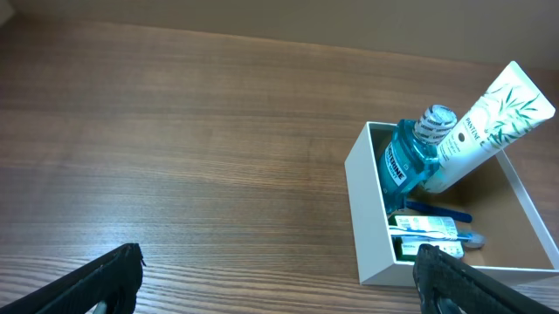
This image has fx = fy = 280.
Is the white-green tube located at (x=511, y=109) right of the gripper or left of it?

right

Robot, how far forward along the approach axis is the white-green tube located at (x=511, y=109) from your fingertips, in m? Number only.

0.212

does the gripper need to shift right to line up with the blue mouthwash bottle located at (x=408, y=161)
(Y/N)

Y

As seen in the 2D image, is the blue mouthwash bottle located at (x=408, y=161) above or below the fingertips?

above

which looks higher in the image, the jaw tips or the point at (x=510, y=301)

the jaw tips

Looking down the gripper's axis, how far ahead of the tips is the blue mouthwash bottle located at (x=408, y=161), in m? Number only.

0.221

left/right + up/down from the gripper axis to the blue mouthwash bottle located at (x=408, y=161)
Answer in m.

0.149 right; 0.076 down

